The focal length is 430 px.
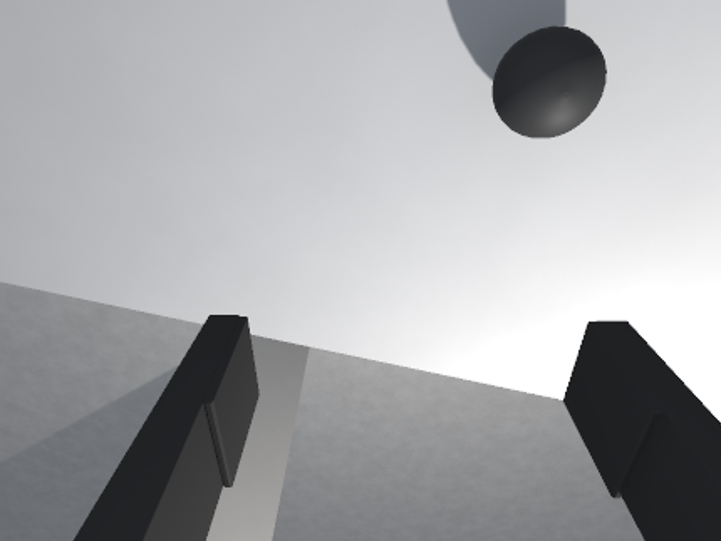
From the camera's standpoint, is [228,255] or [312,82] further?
[228,255]

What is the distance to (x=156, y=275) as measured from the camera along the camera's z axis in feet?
0.799

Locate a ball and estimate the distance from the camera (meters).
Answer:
(549, 82), 0.147 meters

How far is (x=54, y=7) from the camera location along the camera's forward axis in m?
0.172

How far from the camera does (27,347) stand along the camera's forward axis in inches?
61.78

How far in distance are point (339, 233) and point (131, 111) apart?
113mm

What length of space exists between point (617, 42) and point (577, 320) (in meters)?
0.145

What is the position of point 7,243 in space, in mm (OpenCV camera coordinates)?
(-195, -15, 235)

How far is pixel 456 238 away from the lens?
22.4cm

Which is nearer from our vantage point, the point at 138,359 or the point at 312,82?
the point at 312,82

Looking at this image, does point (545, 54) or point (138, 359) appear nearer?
point (545, 54)

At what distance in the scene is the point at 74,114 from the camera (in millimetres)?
195

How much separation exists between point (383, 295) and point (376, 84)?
0.371ft

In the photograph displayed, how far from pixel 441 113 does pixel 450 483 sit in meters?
2.035

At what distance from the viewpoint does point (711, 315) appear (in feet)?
0.806

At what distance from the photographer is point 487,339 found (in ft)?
0.855

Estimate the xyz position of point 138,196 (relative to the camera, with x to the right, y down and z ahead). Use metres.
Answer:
(-0.113, -0.038, 0.217)

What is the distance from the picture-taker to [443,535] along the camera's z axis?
2163 millimetres
